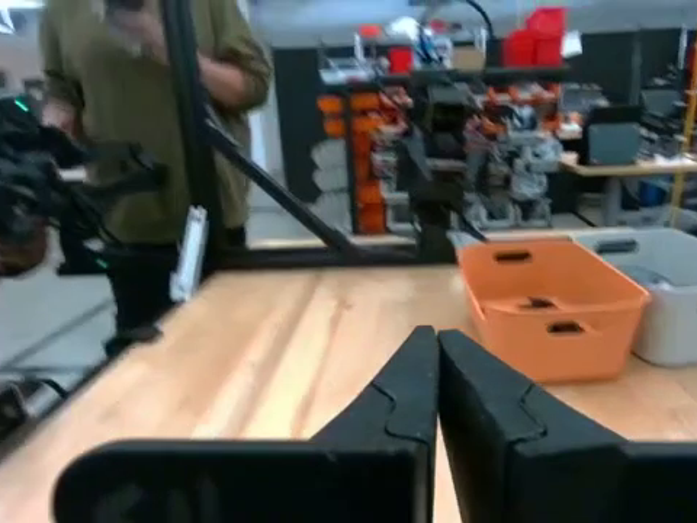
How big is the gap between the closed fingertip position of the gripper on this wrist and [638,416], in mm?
339

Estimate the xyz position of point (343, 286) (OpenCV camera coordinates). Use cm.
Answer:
(-0.6, 3.6, 67.6)

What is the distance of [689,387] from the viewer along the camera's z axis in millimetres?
380

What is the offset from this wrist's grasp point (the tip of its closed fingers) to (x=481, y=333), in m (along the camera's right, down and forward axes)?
(0.110, 0.050, 0.342)

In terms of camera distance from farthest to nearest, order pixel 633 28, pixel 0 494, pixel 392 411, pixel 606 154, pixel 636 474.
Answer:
pixel 633 28 → pixel 606 154 → pixel 0 494 → pixel 392 411 → pixel 636 474

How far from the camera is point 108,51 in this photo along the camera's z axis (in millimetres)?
822

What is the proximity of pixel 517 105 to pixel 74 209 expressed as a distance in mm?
1855

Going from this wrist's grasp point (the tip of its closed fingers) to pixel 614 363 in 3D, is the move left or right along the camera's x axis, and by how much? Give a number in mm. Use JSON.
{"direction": "right", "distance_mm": 212}

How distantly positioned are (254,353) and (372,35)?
339.0cm

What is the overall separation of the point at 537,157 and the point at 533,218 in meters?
0.282

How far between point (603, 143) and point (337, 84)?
133.1 centimetres

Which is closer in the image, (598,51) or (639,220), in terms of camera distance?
(639,220)

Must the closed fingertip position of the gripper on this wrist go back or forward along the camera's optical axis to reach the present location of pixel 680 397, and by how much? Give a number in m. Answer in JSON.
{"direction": "forward", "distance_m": 0.261}

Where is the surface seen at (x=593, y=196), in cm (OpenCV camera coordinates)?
(182.4, -48.2, 337.2)

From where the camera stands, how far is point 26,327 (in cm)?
273.4

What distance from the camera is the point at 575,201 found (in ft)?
11.165

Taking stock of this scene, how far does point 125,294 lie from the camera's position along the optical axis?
835 millimetres

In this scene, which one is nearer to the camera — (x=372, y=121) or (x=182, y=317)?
(x=182, y=317)

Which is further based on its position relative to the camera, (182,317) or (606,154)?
(606,154)

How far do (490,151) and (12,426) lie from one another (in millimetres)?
548

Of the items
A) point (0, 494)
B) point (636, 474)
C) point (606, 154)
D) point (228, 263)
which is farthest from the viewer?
point (606, 154)

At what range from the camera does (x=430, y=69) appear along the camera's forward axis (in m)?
0.601

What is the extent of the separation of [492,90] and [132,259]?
5.960 feet

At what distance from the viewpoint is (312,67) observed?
3656mm

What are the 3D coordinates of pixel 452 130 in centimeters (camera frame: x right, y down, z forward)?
(12.9, -16.2, 57.5)

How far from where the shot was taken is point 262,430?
0.385 metres

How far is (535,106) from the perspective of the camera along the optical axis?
2.055 metres
